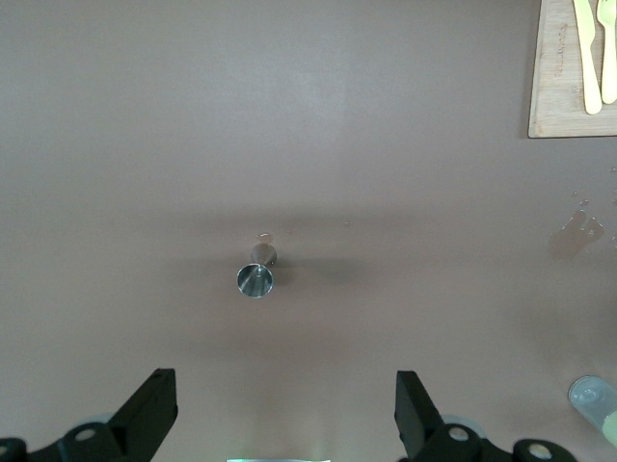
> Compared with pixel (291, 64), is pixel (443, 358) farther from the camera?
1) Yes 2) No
1) Yes
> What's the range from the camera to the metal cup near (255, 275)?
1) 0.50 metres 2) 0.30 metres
1) 0.50 metres
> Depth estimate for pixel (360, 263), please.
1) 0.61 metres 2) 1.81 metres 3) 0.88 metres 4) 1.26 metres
1) 0.61 metres
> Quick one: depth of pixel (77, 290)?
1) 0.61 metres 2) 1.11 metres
1) 0.61 metres
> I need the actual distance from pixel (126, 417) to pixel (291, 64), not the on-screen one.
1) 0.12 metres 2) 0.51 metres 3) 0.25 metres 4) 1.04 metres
2) 0.51 metres
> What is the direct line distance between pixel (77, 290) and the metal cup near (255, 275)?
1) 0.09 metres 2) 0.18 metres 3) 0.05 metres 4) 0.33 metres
4) 0.33 metres
